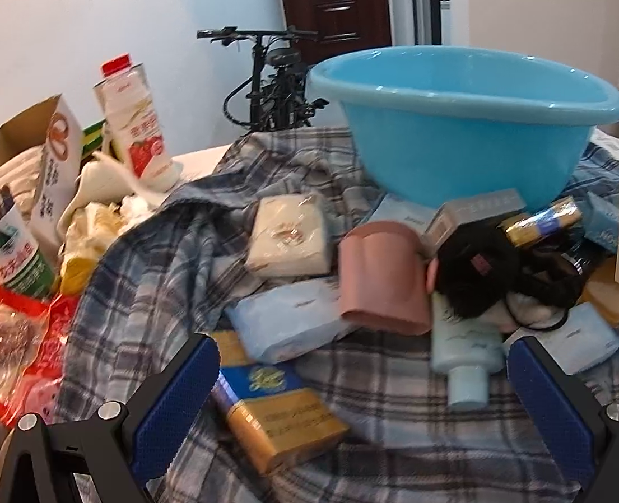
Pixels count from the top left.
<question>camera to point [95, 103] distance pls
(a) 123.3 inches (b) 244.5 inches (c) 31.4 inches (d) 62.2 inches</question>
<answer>(c) 31.4 inches</answer>
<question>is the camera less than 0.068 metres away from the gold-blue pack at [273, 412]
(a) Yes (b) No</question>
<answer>(b) No</answer>
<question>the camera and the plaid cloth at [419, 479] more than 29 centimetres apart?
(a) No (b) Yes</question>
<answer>(a) No</answer>
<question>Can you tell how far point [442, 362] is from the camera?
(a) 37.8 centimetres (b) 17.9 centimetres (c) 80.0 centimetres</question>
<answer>(b) 17.9 centimetres</answer>
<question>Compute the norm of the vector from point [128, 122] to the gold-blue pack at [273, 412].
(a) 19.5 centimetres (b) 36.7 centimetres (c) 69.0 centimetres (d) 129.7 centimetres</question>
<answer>(b) 36.7 centimetres</answer>
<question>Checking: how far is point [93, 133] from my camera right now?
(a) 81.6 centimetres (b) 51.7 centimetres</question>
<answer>(b) 51.7 centimetres</answer>
